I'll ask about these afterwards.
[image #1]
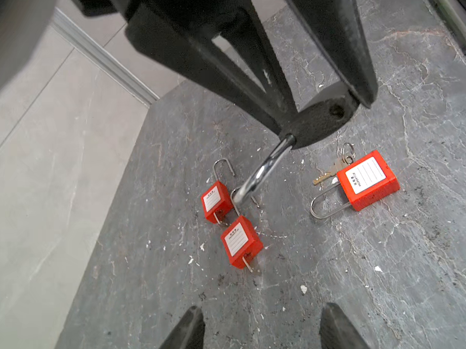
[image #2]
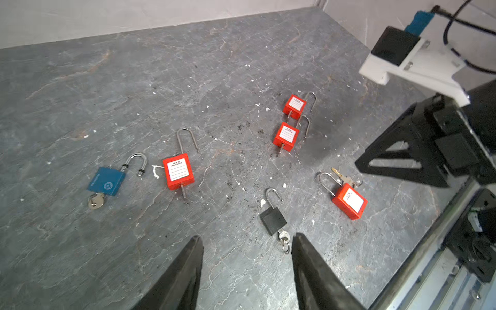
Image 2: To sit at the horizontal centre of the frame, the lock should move left.
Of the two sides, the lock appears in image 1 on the right.
